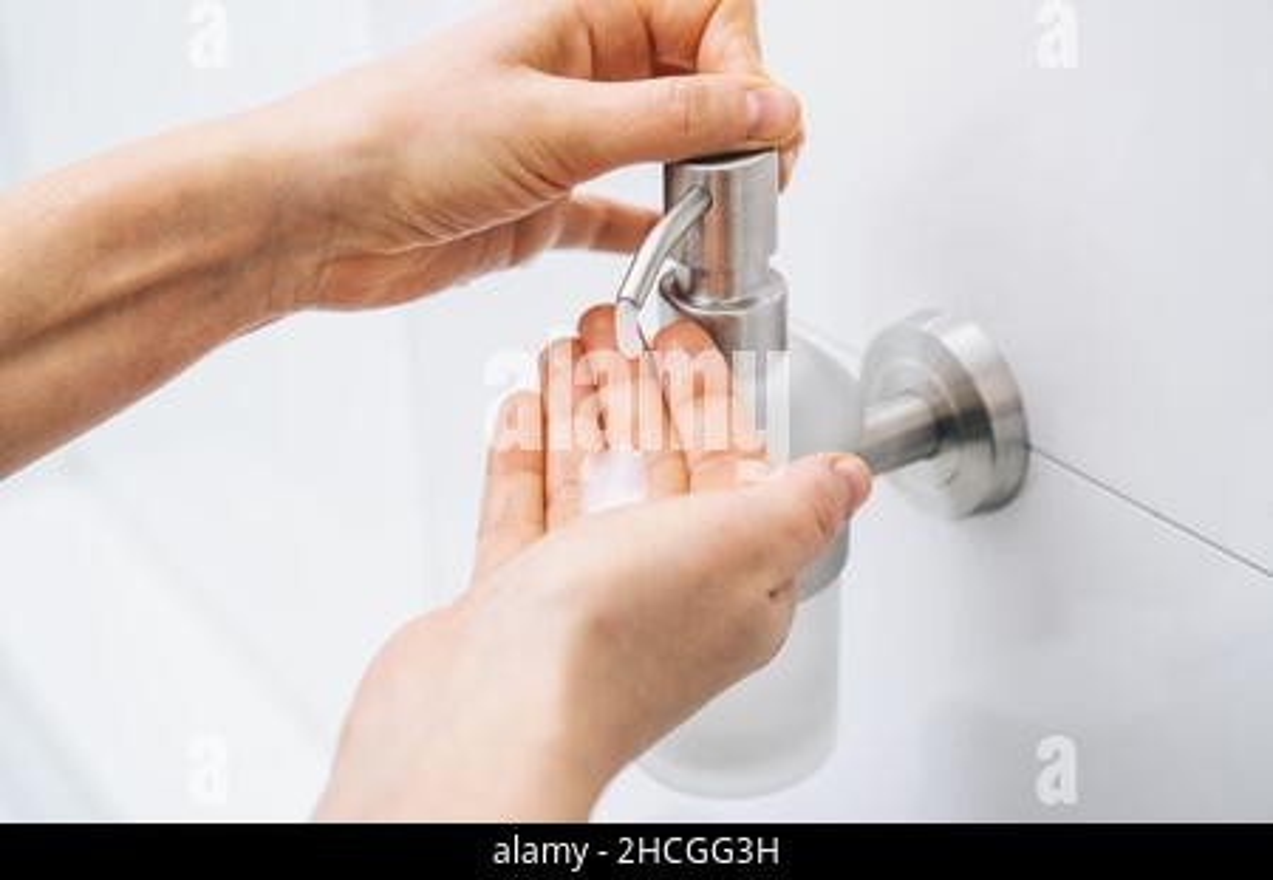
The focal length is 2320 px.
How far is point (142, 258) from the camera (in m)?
0.670
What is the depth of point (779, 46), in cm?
66.4
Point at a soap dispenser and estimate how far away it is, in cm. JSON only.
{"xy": [810, 411], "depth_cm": 59.4}
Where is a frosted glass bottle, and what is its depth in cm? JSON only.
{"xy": [765, 717], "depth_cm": 64.3}
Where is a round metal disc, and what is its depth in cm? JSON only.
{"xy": [957, 408], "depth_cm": 62.6}
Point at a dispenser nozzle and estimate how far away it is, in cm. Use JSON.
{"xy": [652, 267], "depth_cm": 54.8}
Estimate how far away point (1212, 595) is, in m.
0.575
